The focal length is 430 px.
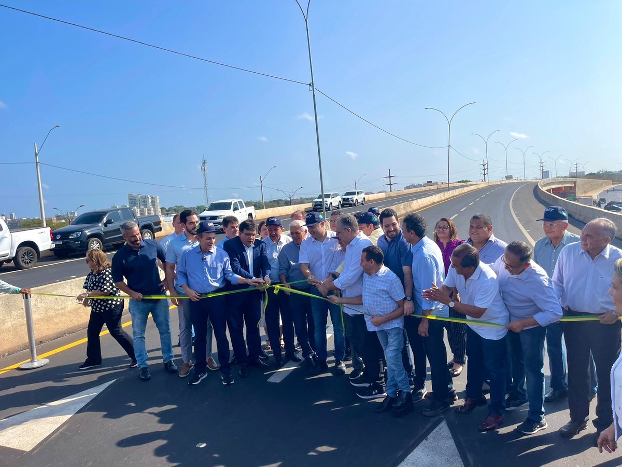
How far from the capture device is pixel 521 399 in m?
4.47

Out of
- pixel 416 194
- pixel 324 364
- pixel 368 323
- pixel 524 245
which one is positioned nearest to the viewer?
pixel 524 245

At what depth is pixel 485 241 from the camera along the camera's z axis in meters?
5.07

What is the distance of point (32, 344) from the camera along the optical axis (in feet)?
20.6

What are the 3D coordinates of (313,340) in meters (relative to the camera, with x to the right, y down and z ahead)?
(0.04, 1.53, 6.23)

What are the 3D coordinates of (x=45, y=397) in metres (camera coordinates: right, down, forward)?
(-3.21, 1.98, 5.24)

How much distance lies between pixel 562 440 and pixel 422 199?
38.7m

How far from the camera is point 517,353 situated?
4.40 metres

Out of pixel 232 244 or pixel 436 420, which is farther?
pixel 232 244

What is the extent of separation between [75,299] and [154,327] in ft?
5.21

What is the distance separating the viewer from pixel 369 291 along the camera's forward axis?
179 inches

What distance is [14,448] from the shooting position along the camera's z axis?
13.5ft

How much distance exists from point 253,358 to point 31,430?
2541mm

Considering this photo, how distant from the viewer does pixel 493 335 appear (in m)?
4.06

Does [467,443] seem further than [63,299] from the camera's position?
No

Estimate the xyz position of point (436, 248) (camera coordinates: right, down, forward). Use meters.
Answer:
(1.34, 0.16, 4.62)

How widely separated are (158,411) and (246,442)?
131cm

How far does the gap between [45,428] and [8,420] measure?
0.58m

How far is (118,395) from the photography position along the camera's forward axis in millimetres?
5199

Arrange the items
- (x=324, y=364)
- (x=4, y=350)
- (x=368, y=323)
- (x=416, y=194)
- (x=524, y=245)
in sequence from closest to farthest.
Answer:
(x=524, y=245)
(x=368, y=323)
(x=324, y=364)
(x=4, y=350)
(x=416, y=194)

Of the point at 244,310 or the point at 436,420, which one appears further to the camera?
the point at 244,310

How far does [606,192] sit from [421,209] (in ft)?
130

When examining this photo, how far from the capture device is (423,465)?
3541mm
